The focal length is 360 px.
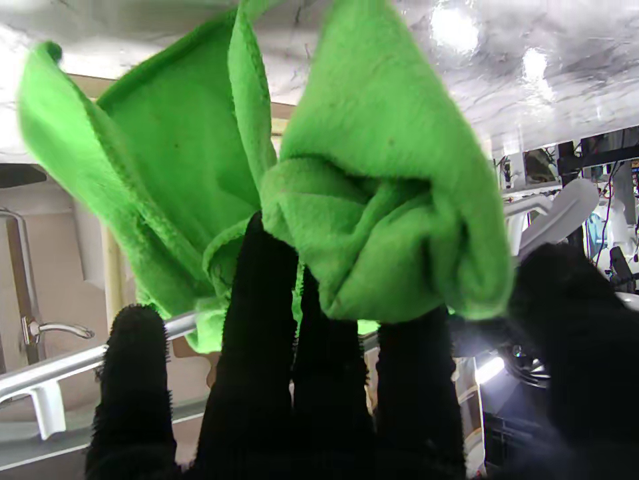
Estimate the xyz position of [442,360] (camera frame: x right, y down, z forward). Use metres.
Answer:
(0.030, 0.030, 0.089)

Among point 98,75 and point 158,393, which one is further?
point 98,75

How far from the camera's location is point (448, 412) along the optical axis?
84mm

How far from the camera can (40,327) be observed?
443mm

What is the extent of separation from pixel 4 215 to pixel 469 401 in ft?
4.694

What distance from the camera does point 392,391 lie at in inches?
3.35

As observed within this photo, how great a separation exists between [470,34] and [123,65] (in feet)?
0.831

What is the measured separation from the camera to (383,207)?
0.077 meters

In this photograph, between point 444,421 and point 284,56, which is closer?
point 444,421

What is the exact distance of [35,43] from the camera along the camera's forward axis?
0.692 ft

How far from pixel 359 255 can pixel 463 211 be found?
0.023 metres

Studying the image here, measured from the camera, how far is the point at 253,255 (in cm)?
10.0

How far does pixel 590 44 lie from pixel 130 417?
42.9cm

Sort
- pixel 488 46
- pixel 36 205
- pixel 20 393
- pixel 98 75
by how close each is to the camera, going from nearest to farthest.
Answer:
1. pixel 20 393
2. pixel 98 75
3. pixel 488 46
4. pixel 36 205

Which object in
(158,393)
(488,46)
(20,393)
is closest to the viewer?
(158,393)

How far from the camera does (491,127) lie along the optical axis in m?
0.602

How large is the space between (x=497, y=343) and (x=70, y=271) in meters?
0.503

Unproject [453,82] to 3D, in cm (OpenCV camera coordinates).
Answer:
(13.7, -16.1, 37.2)

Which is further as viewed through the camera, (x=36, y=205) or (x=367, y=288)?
(x=36, y=205)

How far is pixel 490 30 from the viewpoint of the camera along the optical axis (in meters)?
0.274

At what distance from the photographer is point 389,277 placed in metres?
0.076

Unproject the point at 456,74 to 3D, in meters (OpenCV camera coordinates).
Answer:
(0.133, -0.160, 0.353)
